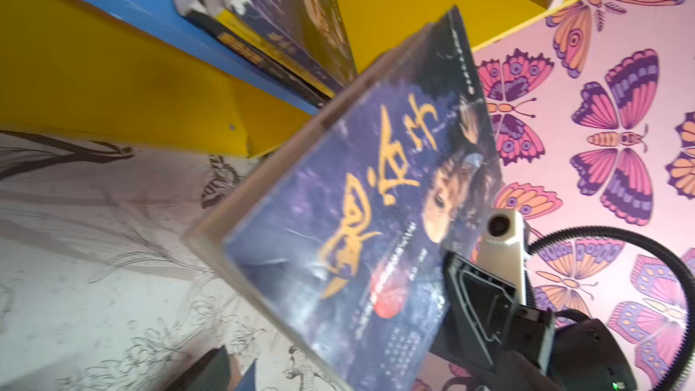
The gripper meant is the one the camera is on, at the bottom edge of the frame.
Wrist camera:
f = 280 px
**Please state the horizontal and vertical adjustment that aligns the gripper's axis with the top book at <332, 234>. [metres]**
0.010 m left, 0.030 m up

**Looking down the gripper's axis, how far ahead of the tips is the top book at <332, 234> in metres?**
0.033 m

